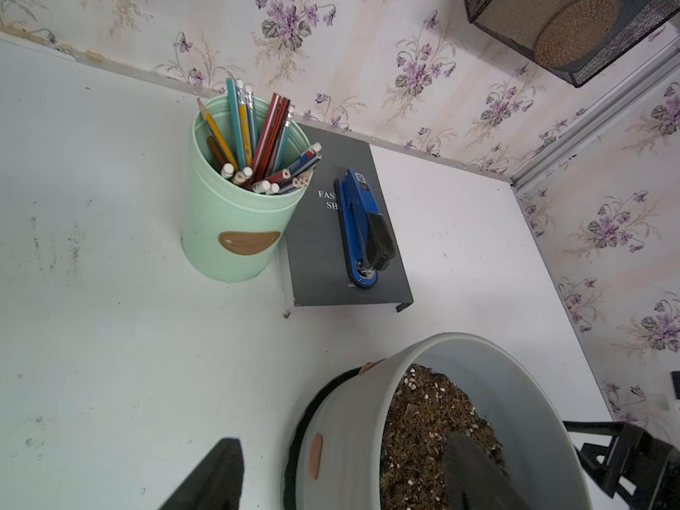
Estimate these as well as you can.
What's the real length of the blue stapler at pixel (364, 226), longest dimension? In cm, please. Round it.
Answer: 14
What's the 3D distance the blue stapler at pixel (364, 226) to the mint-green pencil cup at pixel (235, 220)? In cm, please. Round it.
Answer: 17
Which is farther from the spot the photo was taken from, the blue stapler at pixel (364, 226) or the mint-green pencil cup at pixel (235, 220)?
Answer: blue stapler
